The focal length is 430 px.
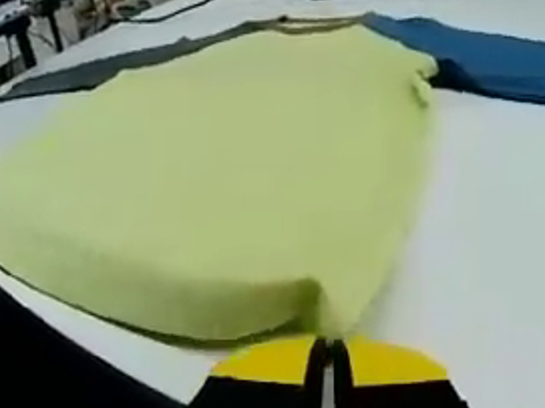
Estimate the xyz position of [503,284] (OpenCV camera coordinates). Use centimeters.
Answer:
(8.3, 3.2, 13.7)

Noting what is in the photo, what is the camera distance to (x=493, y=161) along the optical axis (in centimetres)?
19.5

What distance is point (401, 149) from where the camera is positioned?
219 mm

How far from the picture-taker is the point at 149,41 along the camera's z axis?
0.609 m

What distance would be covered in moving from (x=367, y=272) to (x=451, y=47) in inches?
10.04

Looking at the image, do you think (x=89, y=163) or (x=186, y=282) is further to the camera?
(x=89, y=163)

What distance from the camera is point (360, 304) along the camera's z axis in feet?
0.475

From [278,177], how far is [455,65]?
0.488 ft

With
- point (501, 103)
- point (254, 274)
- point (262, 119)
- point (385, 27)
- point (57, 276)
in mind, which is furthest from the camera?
point (385, 27)

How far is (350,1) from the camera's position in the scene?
558 mm

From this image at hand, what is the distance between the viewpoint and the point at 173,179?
9.59 inches

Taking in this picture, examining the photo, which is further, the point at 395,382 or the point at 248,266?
the point at 248,266

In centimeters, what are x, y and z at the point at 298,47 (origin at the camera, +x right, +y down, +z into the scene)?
(2.4, -15.6, 40.2)

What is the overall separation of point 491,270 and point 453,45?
0.825 ft

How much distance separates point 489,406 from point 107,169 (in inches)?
10.10

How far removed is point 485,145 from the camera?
0.680 ft

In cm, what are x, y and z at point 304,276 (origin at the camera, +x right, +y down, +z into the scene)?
(1.2, 2.8, 16.0)

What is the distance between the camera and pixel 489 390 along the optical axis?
108mm

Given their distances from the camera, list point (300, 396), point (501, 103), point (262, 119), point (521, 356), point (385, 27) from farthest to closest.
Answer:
point (385, 27), point (262, 119), point (501, 103), point (521, 356), point (300, 396)

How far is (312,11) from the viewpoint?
0.544 metres

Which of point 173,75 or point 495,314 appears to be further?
point 173,75

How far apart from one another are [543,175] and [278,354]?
15.7 cm

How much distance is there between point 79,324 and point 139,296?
0.108ft
